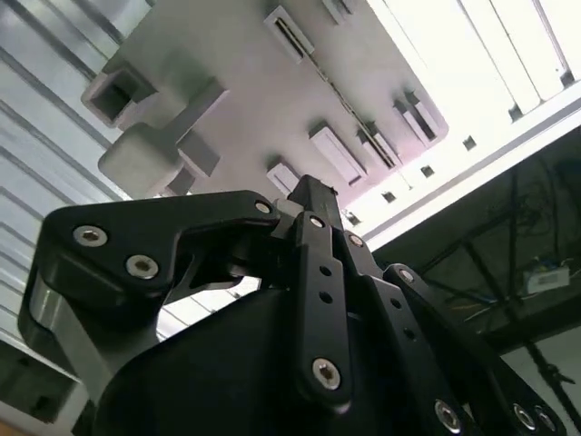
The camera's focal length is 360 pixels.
What's the as-the-crow-flies distance from pixel (251, 395) to the grey fixture plate at (246, 101) in m? Round it.
0.25
Figure out the depth difference between pixel (497, 312) and the closer grey fixture plate at (246, 101)
(Unit: m) Round it.
1.19
Is it pixel (168, 36) or pixel (455, 181) that's farther from the camera?
pixel (455, 181)
Kindly provide the distance between the ribbed aluminium table at (41, 136) and pixel (110, 58). (Unit: m) Round it.
0.10
Distance of the ribbed aluminium table at (41, 136) from the lens in m? Round it.
0.31
